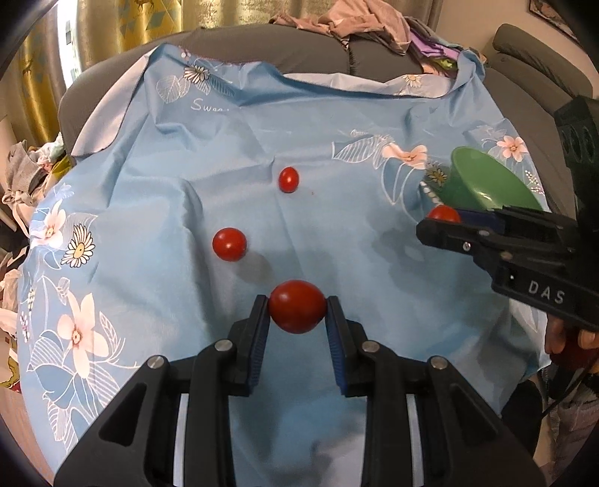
Q1. Find the depth of the point at (280, 135). In m, please.
A1. 0.331 metres

Q2. What's the spatial distance between the point at (424, 69) and the point at (484, 218), in m?
A2. 0.729 metres

Q3. Estimate depth: the point at (267, 57). In m, please.
A3. 0.388 metres

Q4. How far away from the viewer does the point at (175, 262) sit, in m?
A4. 0.178 metres

Q5. between the point at (424, 69) and the point at (440, 138) which is further from camera
A5. the point at (424, 69)

Q6. Check whether the distance from the camera to the point at (233, 296) is below 0.4 metres. True or false?
A6. true

Q7. Tell me the distance from the camera to the point at (484, 218). In m, please.
A7. 0.124 metres

Q8. how far apart the point at (175, 262) and the point at (440, 138)
In m, please.
A8. 0.585 metres

